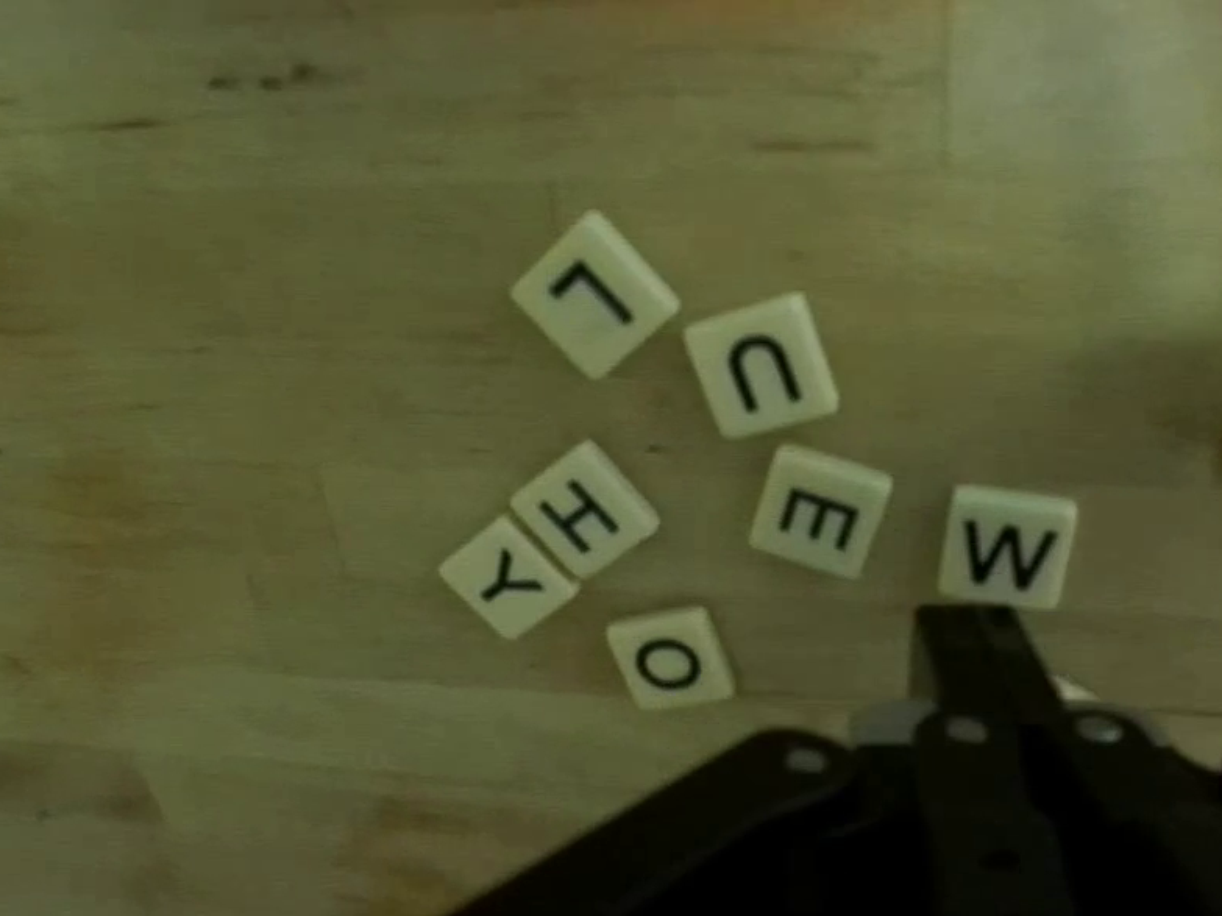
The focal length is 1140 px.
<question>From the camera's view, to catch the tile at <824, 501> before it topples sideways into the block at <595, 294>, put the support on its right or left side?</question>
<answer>left</answer>
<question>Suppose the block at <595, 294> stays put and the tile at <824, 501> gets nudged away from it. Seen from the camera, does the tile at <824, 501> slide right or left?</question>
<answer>right</answer>
